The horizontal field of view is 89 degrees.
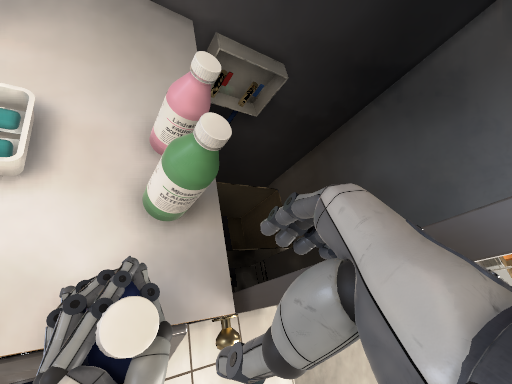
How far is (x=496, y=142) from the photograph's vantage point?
807mm

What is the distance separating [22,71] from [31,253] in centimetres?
28.8

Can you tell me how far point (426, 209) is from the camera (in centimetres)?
95.4

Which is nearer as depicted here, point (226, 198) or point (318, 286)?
point (318, 286)

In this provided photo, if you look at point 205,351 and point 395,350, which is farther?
point 205,351

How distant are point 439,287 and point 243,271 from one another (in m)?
1.735

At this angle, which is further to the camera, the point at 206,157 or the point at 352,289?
the point at 206,157

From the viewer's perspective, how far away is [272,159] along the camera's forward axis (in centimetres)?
146.4

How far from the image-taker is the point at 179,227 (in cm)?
42.2

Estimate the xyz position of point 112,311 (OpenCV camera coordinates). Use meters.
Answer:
(-0.102, 0.085, 0.183)

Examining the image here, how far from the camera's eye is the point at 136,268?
0.754ft

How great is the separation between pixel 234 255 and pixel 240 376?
123.5 centimetres

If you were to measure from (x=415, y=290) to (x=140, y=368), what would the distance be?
0.198 meters

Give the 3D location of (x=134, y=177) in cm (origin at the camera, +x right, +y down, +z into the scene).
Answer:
(-19.6, -2.3, 41.8)

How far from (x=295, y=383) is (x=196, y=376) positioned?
64.3 centimetres

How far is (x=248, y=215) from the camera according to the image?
1821 millimetres

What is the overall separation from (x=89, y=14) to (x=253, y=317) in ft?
5.286

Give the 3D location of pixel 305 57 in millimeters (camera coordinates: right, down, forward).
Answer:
(170, -463, 891)

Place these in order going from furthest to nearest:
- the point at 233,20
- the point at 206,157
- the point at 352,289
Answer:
1. the point at 233,20
2. the point at 206,157
3. the point at 352,289

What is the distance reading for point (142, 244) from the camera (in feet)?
1.243

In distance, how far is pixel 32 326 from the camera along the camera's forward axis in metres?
0.280

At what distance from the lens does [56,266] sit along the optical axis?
31.4 cm

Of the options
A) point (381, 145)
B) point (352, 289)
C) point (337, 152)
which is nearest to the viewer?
point (352, 289)
